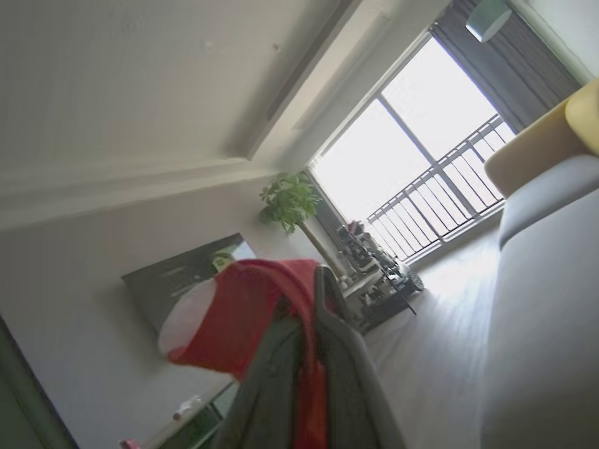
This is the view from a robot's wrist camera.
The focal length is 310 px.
### what is distance of the spot at pixel 390,32 to the camera
A rough figure will do.
2.8 metres

### How far is the spot at pixel 420,101 from me, looking through this camera? A rough figure will do.
3.1 metres

### How far does the camera sit from the spot at pixel 302,214? A rough figure will do.
3.3 metres

### Taking depth into account, what's the distance between the spot at pixel 320,152 and the spot at pixel 420,101? A rough figure will do.
1.2 metres

### What's the distance to the spot at pixel 168,293 from the camera position? A rough figure will do.
2.4 metres

### What's the depth of the spot at pixel 291,214 in this frame? A rough figure will do.
3.3 metres

### From the camera, how far is the spot at pixel 320,152? A rough figure will do.
3.7 metres

### Checking: how far is the spot at pixel 562,284 from my camera right now? A rough figure will do.
0.7 metres

